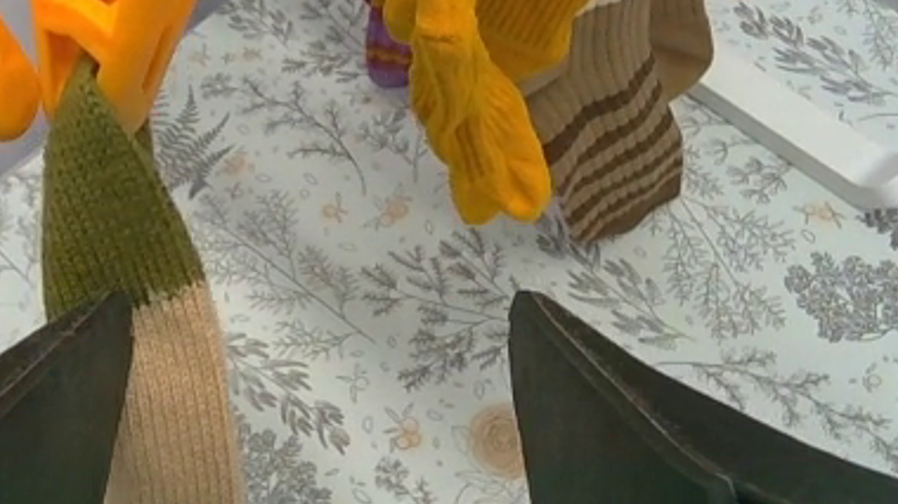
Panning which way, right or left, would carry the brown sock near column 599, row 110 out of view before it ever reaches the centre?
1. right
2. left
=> 2
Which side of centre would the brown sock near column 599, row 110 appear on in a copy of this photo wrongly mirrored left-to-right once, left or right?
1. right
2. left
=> 2
